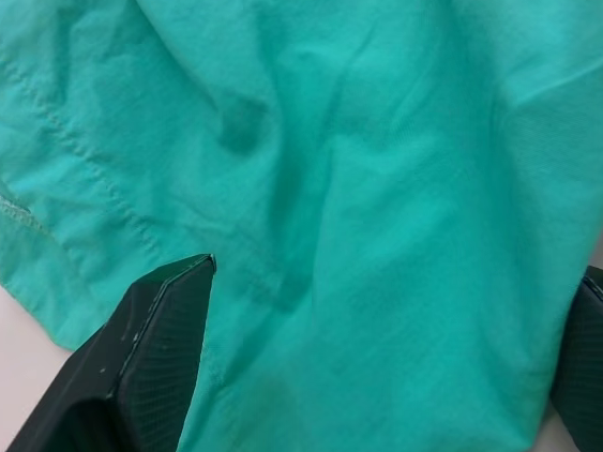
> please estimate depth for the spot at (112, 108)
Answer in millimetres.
125 mm
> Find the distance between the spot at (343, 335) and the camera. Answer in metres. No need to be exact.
0.10 m
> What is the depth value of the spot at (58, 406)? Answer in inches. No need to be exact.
2 in
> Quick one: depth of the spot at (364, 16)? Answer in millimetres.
100 mm
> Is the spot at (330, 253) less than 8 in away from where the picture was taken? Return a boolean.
true
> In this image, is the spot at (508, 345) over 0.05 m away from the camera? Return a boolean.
true
